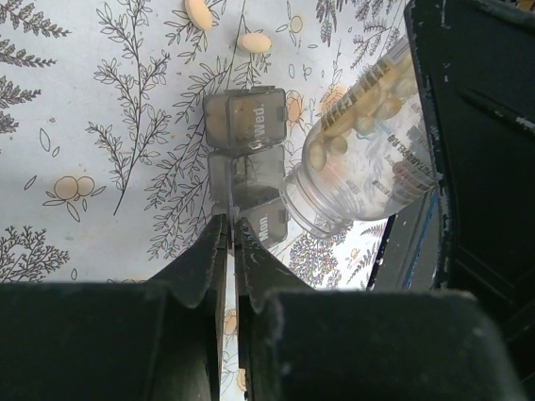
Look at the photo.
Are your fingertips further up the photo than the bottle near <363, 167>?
no
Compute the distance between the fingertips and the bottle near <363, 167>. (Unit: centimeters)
5.7 cm
